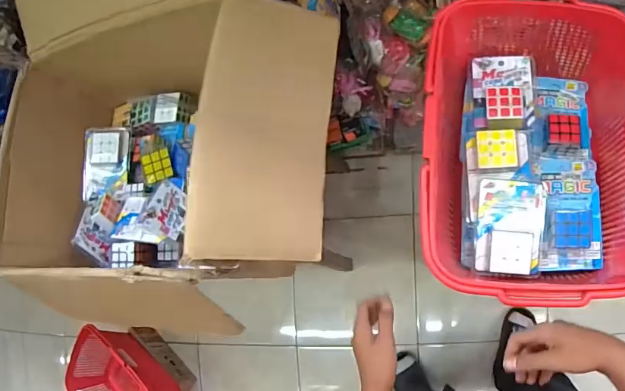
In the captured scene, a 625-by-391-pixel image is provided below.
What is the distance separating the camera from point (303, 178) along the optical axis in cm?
54.6

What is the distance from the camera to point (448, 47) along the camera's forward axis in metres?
0.594

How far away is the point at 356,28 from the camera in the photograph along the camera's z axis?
114.7 cm

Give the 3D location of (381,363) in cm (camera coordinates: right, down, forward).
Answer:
(8.0, 20.6, 54.8)

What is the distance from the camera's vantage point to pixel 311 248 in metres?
0.562

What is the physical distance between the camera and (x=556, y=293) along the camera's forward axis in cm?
46.9

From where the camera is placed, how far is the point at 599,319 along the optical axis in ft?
3.666

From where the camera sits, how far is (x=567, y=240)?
0.561 m

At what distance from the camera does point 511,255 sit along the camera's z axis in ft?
1.905

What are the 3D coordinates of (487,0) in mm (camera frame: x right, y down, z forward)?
(214, -270, 562)

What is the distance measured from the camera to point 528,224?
592 millimetres
